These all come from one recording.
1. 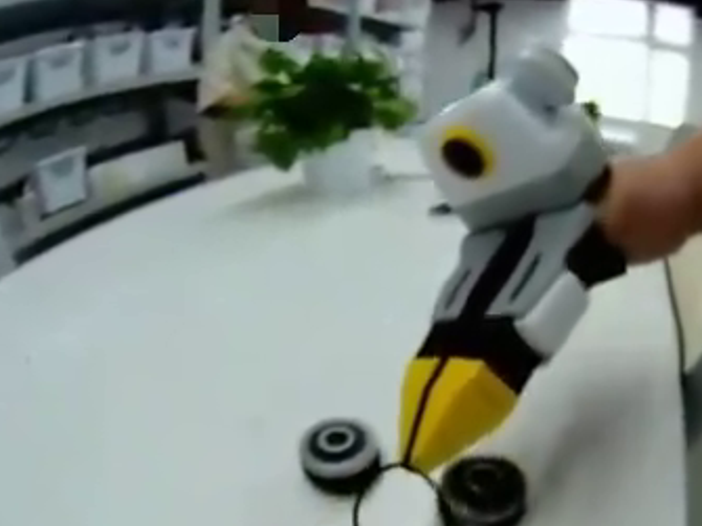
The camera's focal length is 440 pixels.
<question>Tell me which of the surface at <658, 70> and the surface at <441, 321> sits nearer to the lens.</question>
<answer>The closer one is the surface at <441, 321>.</answer>
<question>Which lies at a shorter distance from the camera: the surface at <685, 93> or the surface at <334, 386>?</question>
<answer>It's the surface at <334, 386>.</answer>
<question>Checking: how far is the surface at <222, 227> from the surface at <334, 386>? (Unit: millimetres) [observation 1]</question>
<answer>Around 528 mm, point to point.</answer>
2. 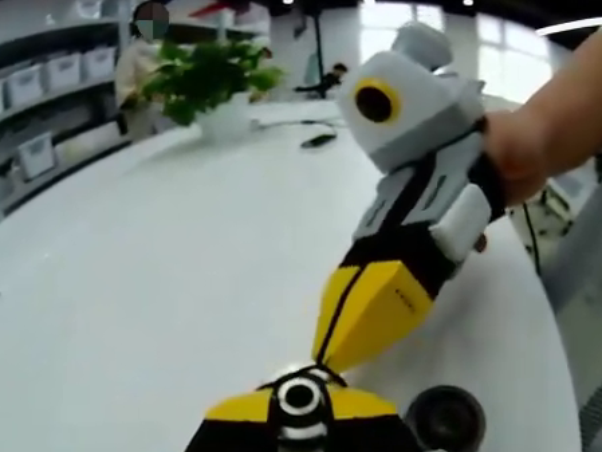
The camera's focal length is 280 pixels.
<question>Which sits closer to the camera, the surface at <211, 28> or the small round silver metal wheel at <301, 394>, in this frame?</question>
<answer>The small round silver metal wheel at <301, 394>, by the look of it.</answer>
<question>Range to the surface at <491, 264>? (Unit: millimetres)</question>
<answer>Maybe 215 mm.</answer>
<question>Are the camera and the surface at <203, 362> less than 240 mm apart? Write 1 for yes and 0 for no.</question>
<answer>1</answer>
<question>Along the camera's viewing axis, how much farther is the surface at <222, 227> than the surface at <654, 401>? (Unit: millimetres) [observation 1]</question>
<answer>Looks like 524 mm.</answer>
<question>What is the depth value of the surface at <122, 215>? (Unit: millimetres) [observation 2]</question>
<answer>It's roughly 364 mm from the lens.</answer>
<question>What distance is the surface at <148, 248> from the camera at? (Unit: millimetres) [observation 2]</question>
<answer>Roughly 274 mm from the viewpoint.</answer>
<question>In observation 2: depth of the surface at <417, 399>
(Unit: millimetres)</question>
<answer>I'd estimate 106 mm.</answer>
